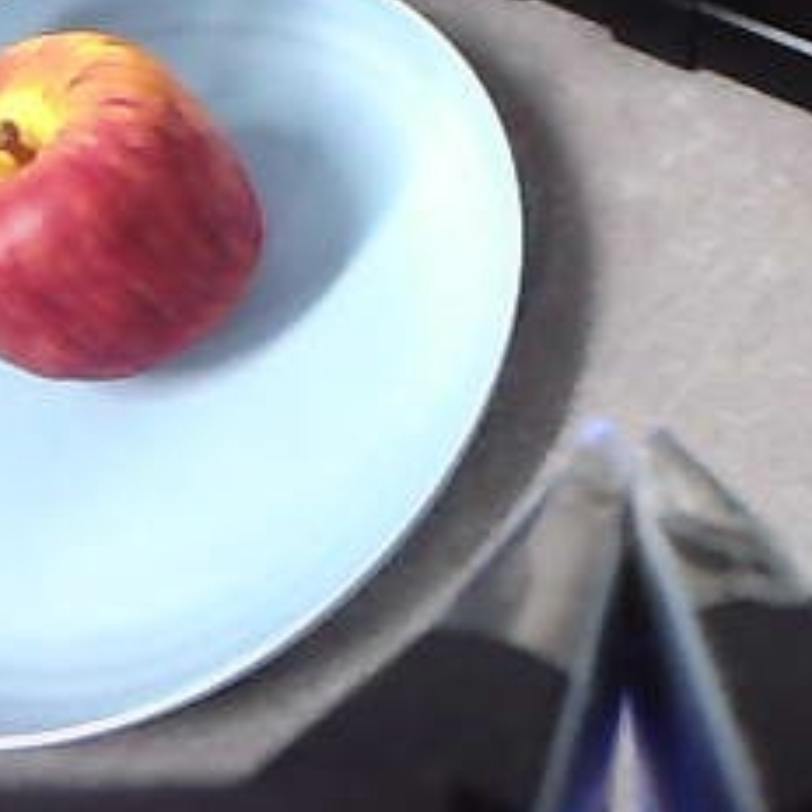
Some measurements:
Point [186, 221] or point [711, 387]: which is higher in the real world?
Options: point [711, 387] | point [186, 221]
point [186, 221]
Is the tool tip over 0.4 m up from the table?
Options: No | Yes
No
